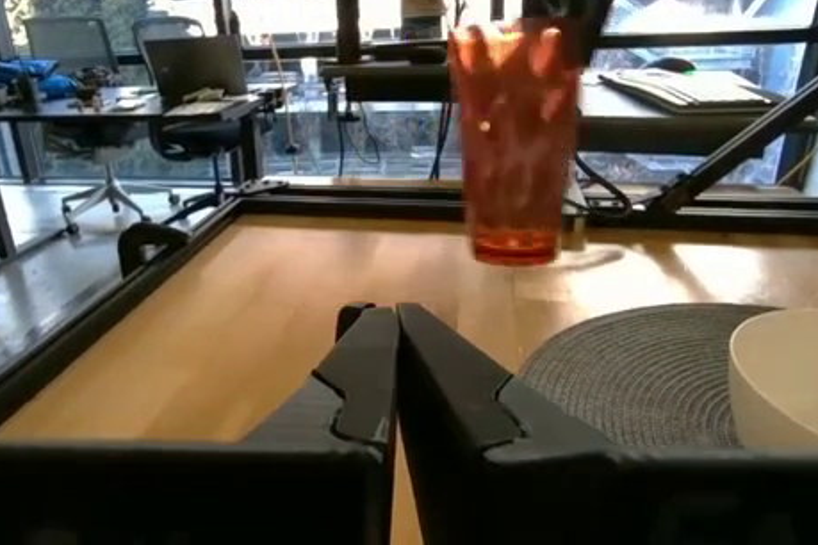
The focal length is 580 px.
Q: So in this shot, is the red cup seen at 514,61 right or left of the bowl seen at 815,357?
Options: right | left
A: left
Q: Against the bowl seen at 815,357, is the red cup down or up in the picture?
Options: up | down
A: up
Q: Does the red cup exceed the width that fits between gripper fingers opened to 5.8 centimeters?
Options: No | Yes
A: Yes
